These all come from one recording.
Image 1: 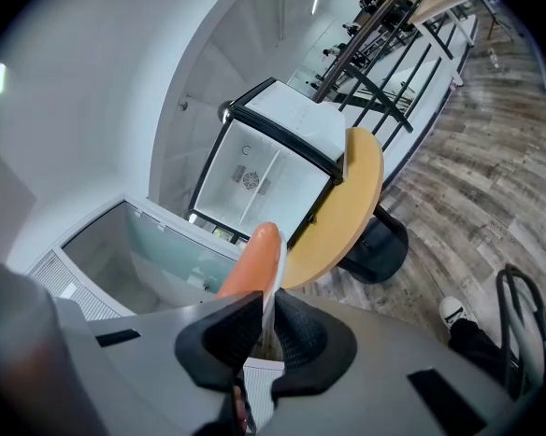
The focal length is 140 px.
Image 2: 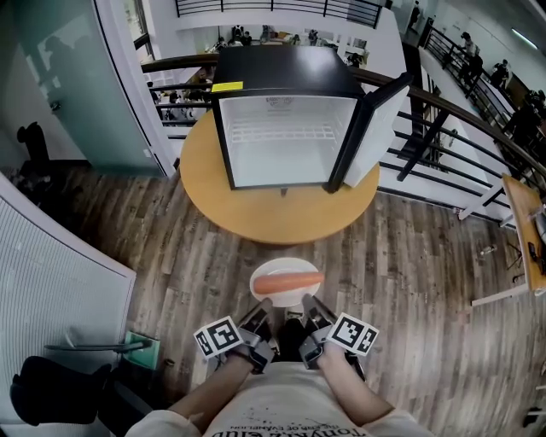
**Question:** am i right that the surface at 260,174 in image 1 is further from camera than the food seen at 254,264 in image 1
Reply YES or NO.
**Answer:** YES.

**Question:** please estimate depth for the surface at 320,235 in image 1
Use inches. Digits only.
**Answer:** 19.7

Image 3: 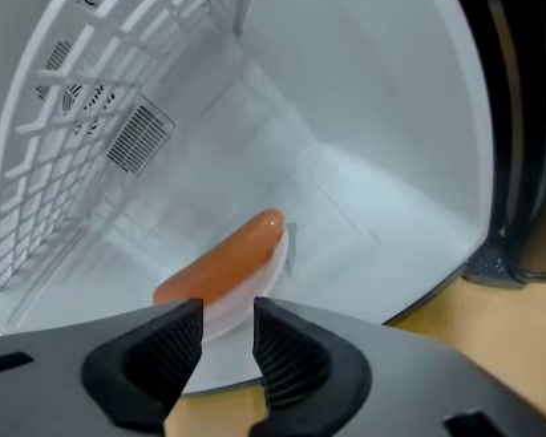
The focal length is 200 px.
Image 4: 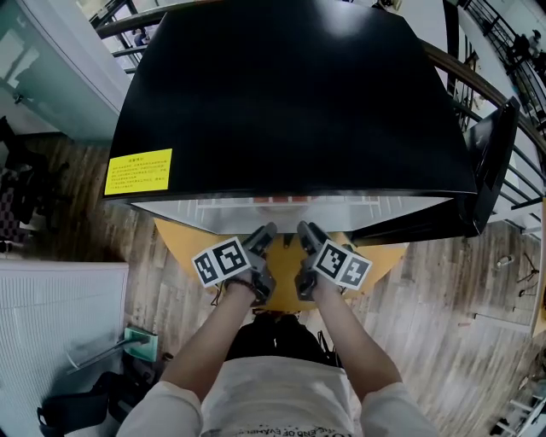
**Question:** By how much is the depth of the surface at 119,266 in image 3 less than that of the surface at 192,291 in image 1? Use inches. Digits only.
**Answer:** 70.9

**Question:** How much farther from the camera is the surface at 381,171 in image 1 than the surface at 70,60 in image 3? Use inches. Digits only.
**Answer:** 12.0

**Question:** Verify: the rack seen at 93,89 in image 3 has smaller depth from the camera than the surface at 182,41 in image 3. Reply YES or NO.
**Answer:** YES.

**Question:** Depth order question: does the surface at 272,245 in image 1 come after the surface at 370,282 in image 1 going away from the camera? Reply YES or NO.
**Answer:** NO.

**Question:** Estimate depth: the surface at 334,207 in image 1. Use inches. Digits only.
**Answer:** 19.7

